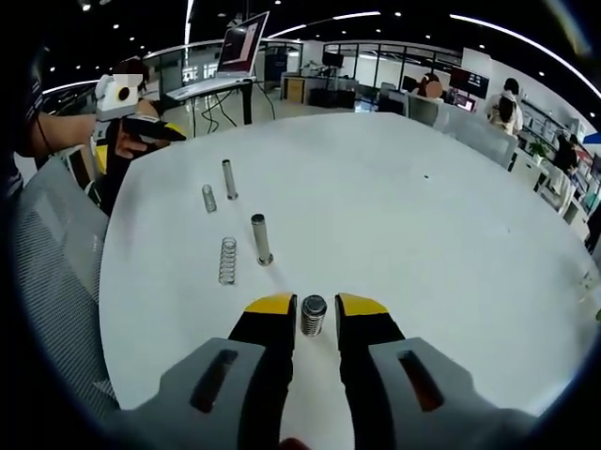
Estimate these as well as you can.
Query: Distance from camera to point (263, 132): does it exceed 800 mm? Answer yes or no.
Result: no
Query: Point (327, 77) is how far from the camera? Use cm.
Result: 402.8 cm
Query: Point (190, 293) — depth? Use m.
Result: 0.158 m
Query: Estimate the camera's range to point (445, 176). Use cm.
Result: 41.5 cm
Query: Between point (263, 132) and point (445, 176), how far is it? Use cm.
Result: 52.0 cm
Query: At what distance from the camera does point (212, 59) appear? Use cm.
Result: 345.7 cm
